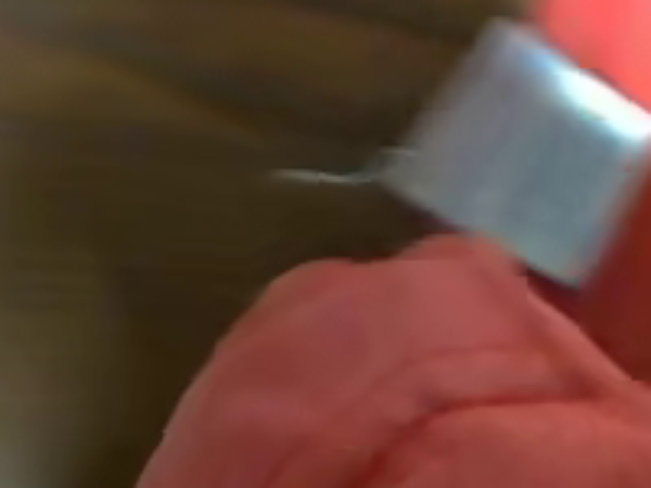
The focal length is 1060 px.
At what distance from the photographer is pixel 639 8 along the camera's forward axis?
0.605 feet

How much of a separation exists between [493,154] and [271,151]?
36mm

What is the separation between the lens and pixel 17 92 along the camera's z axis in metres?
0.172

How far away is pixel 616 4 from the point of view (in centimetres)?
18.4

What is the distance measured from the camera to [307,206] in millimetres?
175

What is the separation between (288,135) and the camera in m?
0.176

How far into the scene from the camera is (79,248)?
17.1 cm

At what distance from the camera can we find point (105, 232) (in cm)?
17.2

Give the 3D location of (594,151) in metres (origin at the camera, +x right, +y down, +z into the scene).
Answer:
(0.046, -0.016, 0.179)

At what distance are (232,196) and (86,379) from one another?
3.5 centimetres

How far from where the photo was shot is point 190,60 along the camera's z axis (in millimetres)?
175

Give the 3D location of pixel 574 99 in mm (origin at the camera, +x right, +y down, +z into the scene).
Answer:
(43, -25, 179)

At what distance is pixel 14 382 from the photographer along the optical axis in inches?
6.64

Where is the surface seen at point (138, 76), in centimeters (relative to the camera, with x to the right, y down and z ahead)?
(-2.7, -2.5, 17.4)

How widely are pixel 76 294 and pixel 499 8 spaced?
0.082 meters

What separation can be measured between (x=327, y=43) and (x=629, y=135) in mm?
53

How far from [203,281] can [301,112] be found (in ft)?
0.101
